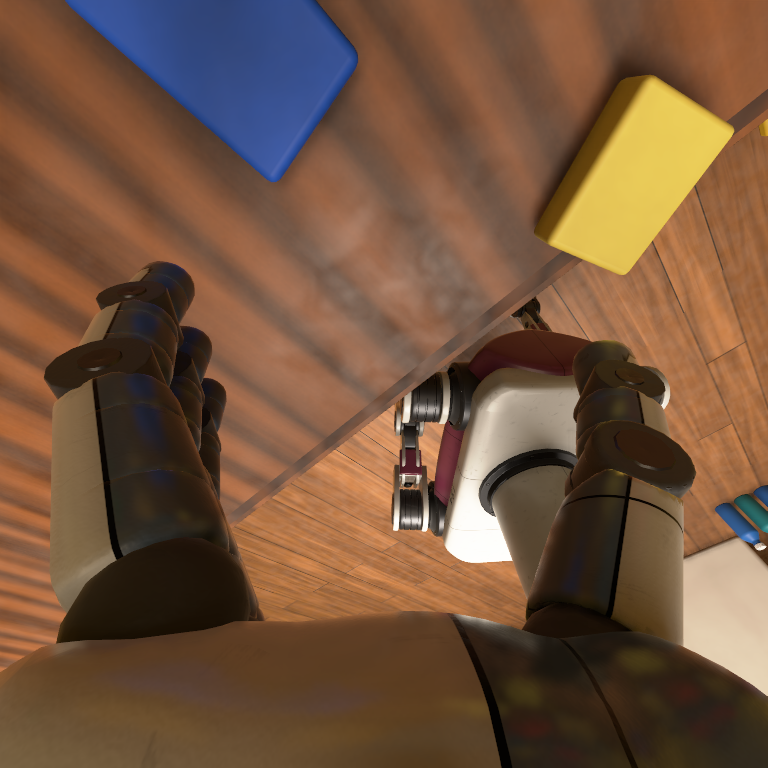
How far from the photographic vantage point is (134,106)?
174mm

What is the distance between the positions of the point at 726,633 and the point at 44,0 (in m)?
2.89

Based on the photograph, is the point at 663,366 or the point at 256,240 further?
the point at 663,366

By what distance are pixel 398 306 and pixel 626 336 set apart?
1.21 m

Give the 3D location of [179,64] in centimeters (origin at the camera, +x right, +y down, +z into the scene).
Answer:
(-8.8, -13.7, 15.7)

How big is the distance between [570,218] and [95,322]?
0.22 metres

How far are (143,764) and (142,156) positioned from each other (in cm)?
24.0

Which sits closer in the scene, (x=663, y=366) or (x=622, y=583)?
(x=622, y=583)

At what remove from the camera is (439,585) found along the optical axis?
209.6 cm

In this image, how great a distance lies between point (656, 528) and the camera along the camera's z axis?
69 millimetres

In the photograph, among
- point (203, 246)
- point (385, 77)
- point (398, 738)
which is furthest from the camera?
point (203, 246)

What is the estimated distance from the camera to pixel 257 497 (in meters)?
0.35

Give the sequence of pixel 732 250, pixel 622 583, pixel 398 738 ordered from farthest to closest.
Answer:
pixel 732 250, pixel 622 583, pixel 398 738

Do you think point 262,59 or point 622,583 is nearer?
point 622,583

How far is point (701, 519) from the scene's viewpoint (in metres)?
1.90

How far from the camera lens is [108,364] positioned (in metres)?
0.07

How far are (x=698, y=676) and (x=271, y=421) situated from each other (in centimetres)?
28.9

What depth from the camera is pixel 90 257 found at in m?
0.21

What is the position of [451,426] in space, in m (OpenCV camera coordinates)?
(0.125, 0.079, 0.675)

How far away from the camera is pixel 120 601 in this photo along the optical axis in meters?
0.04

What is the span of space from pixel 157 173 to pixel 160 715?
0.23 meters

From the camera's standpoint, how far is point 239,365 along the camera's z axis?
264 millimetres

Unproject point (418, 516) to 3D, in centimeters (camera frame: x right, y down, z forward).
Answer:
(7.7, 29.5, 81.4)
